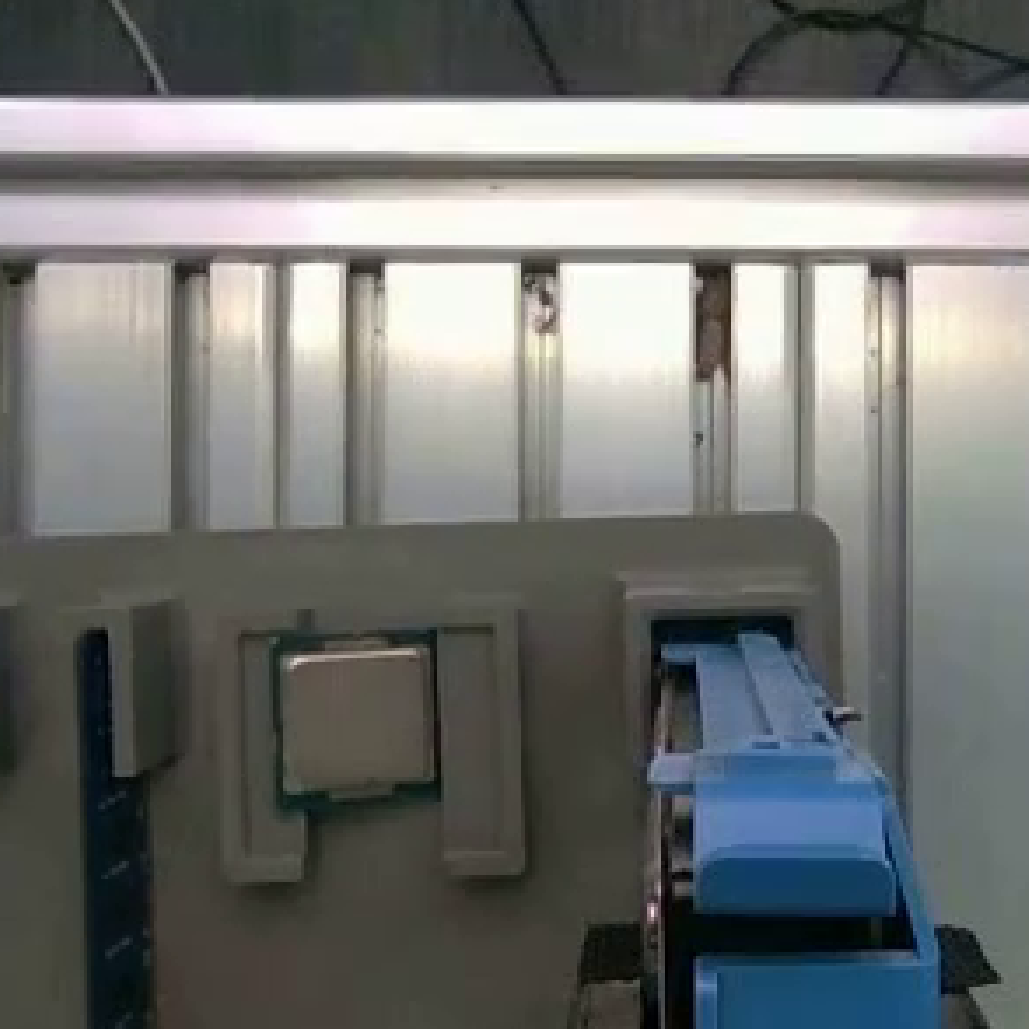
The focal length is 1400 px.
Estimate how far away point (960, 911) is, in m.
0.318
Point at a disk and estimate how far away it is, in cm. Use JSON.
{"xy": [799, 999], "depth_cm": 12.0}
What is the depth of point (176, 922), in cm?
30.6
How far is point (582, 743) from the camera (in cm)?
30.7
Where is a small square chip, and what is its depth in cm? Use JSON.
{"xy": [358, 715], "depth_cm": 29.9}
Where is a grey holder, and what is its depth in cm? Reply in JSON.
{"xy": [572, 600], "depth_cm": 30.8}
